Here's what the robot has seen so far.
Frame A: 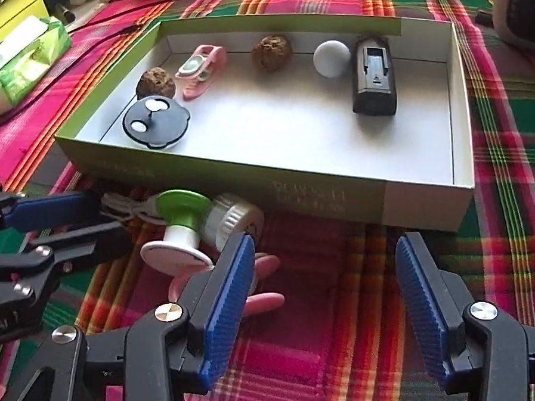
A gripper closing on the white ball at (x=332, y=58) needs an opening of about 0.026 m.
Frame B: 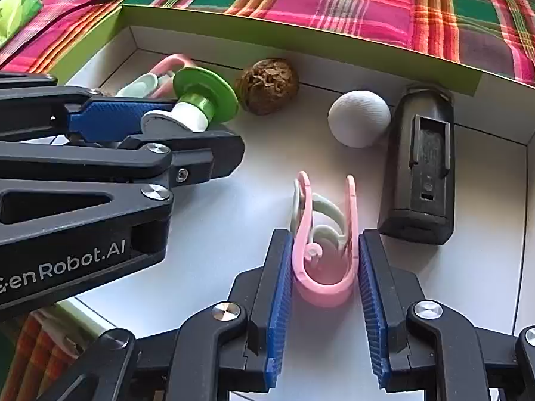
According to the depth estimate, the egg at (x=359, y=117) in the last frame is 0.145 m from the camera.
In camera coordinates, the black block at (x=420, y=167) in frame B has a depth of 0.128 m.
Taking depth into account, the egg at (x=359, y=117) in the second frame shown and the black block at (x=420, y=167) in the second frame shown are 0.033 m apart.
